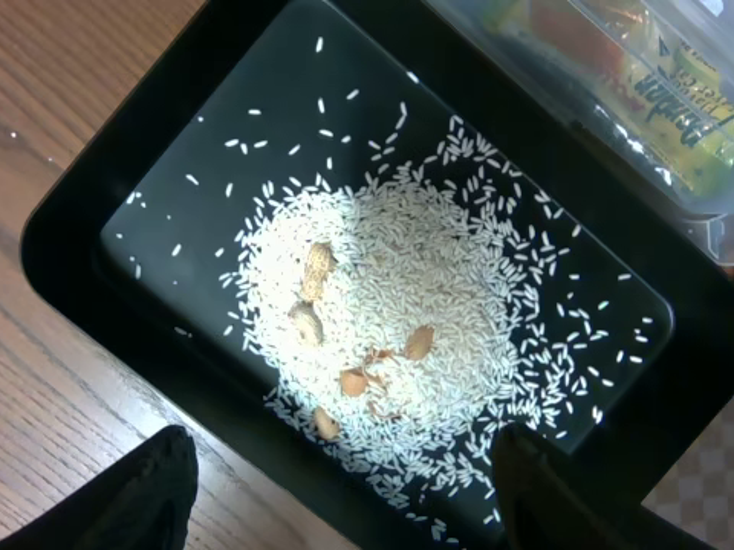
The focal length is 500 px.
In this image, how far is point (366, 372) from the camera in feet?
0.783

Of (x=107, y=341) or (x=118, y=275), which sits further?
(x=118, y=275)

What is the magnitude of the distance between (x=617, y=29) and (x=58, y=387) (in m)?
0.307

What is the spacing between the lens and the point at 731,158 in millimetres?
233

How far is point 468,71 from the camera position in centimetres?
21.3

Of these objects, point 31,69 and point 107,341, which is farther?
point 31,69

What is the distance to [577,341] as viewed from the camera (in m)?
0.252

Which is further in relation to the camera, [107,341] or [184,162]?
[184,162]

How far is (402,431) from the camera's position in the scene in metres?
0.246

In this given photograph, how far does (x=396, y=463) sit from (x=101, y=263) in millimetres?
173

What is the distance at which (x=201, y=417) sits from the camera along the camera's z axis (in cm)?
19.9

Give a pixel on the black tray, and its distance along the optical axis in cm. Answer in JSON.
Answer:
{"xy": [77, 260], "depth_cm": 21.8}

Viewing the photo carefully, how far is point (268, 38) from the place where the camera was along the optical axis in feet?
0.752

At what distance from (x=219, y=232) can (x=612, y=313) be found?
0.197m

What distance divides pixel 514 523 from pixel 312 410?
16.3cm

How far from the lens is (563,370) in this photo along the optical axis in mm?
252

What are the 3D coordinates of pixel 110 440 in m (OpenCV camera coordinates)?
(-0.126, 0.081, 0.235)

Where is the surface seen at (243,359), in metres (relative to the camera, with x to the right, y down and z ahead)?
(-0.060, 0.041, 0.236)
